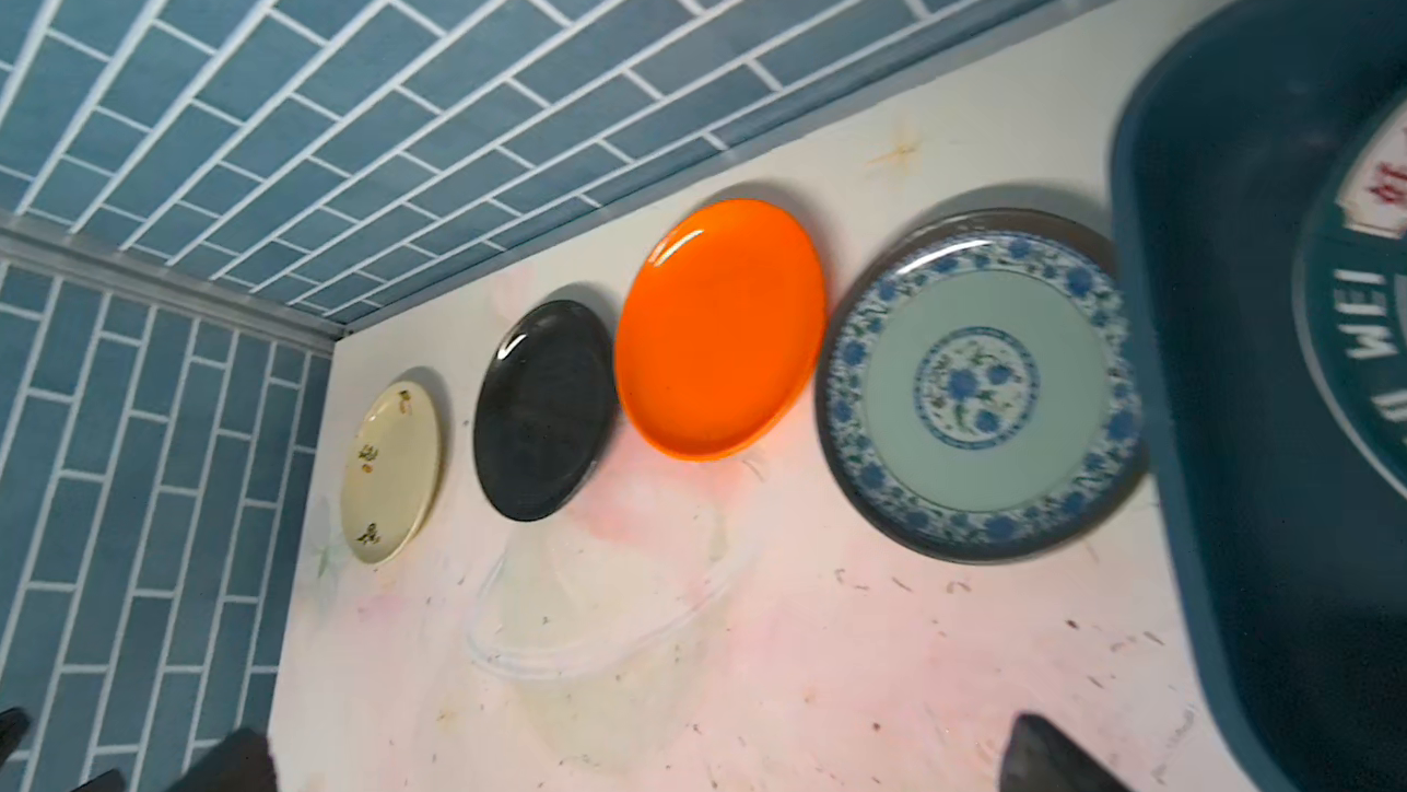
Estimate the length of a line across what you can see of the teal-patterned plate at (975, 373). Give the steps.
Actual size ≈ 14.9 cm
Edges: (950, 218), (1000, 560)
Size in the image = √((1000 − 950)² + (560 − 218)²) = 346 px
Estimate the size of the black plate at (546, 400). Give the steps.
Actual size ≈ 15.0 cm
Edges: (502, 514), (586, 308)
Size in the image = √((586 − 502)² + (514 − 308)²) = 222 px
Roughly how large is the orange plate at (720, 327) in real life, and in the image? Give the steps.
Actual size ≈ 15.0 cm
Edges: (691, 459), (750, 200)
Size in the image = √((750 − 691)² + (459 − 200)²) = 266 px
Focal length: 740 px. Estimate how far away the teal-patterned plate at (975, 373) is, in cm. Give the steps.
Distance = focal length × actual size / size in the image = 740 × 14.9 / 346 = 31.9 cm
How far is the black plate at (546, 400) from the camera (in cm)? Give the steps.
Distance = focal length × actual size / size in the image = 740 × 15.0 / 222 = 50.0 cm
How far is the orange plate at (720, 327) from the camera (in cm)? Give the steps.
Distance = focal length × actual size / size in the image = 740 × 15.0 / 266 = 41.7 cm
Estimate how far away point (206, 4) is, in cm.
42.1
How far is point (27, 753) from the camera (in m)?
0.619
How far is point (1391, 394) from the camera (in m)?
0.222
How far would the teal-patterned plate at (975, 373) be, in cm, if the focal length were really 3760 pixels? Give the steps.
Distance = focal length × actual size / size in the image = 3760 × 14.9 / 346 = 161.9 cm
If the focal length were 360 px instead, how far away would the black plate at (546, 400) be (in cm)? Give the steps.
Distance = focal length × actual size / size in the image = 360 × 15.0 / 222 = 24.3 cm
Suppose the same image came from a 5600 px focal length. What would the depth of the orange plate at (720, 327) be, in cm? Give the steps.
Distance = focal length × actual size / size in the image = 5600 × 15.0 / 266 = 315.8 cm
